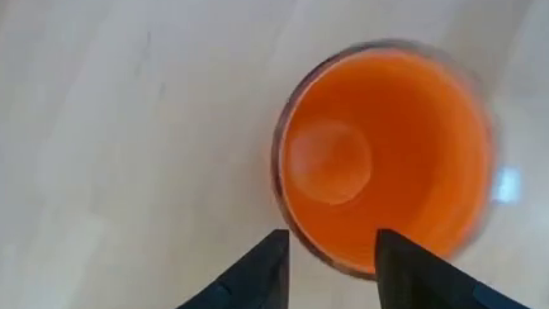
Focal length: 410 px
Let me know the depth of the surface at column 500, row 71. 27.4 centimeters
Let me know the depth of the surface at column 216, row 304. 6.4 centimeters
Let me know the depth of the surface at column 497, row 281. 27.2 centimeters
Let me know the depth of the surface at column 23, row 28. 23.7 centimeters
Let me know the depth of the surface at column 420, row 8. 26.7 centimeters
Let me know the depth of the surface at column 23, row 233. 23.6 centimeters
